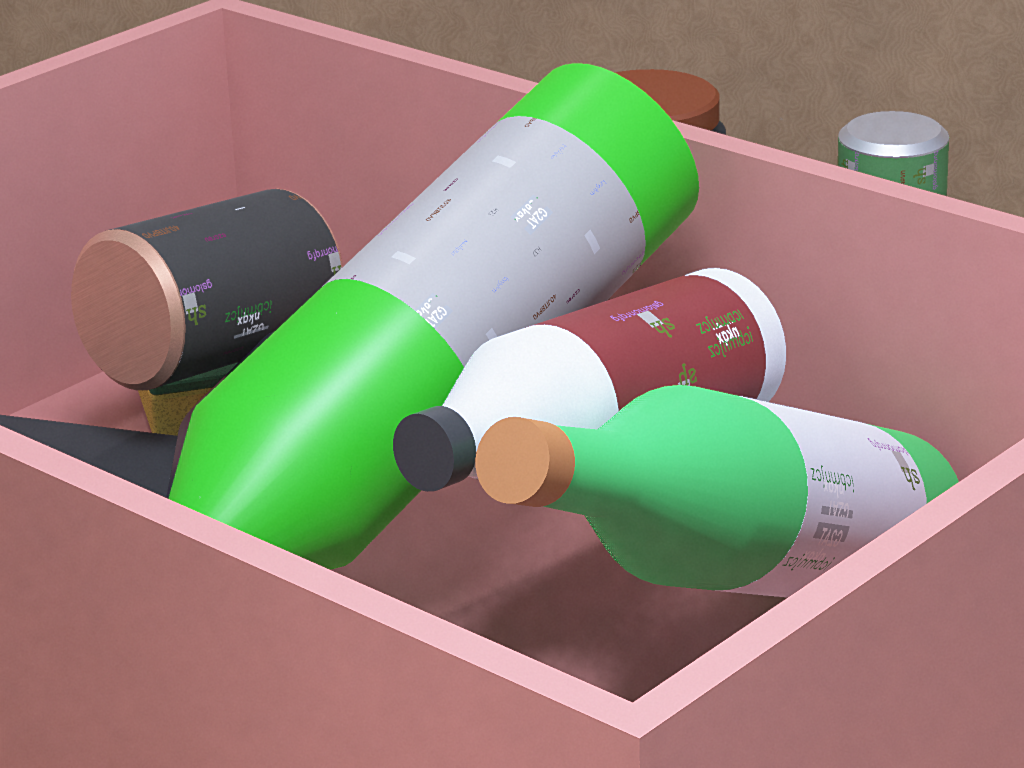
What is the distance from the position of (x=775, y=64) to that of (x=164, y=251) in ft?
1.899

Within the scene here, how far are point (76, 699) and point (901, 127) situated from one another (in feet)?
1.752

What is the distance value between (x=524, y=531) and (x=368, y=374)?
20.0 centimetres

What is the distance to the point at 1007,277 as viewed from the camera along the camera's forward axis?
3.872 ft

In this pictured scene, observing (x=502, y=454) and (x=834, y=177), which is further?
(x=834, y=177)

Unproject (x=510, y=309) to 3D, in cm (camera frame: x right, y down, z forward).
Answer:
(-0.1, -3.0, 115.8)

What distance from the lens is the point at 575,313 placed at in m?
1.131

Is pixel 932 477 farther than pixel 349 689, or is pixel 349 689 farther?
pixel 932 477

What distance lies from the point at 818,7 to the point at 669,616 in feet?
1.932

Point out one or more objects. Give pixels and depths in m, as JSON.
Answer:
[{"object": "can", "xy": [198, 285], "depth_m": 1.264}]

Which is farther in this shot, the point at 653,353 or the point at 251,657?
the point at 653,353

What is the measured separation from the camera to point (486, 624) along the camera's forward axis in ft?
4.020

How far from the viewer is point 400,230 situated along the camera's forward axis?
1172mm

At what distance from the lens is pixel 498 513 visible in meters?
1.313

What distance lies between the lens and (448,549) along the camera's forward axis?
4.214 feet

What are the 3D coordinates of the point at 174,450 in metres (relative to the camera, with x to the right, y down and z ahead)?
(-0.155, 0.031, 1.313)

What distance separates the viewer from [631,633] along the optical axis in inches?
47.83

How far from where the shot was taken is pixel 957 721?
997mm
